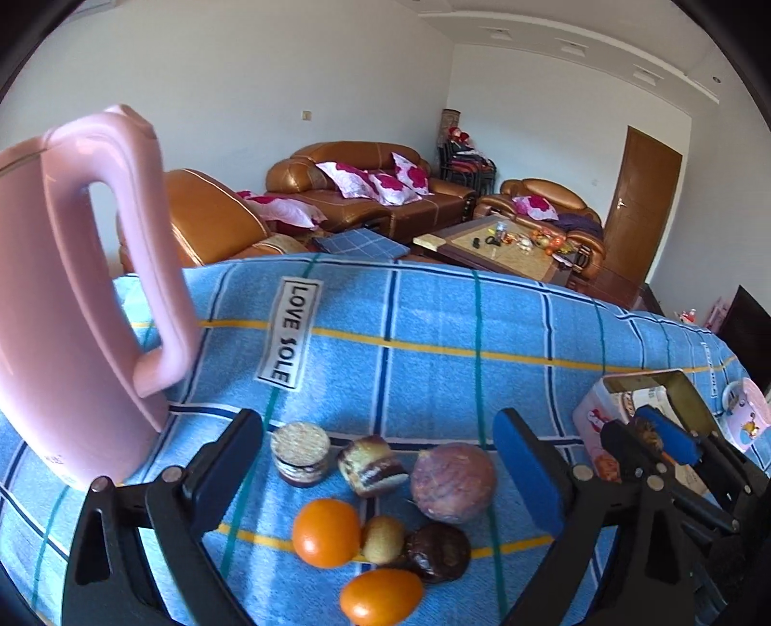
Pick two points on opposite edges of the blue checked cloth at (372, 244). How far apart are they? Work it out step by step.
Real size ≈ 41.4 cm
Edges: (319, 237), (408, 249)
Size in pixels = √((408 - 319)² + (249 - 237)²) = 90 px
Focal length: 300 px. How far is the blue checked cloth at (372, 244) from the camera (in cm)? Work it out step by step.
Depth = focal length × real size / size in pixels = 300 × 41.4 / 90 = 138.0 cm
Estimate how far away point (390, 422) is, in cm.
20.4
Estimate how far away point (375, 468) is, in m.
0.148
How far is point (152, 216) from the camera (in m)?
0.096
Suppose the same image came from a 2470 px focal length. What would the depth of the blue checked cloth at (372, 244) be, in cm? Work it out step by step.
Depth = focal length × real size / size in pixels = 2470 × 41.4 / 90 = 1136.2 cm
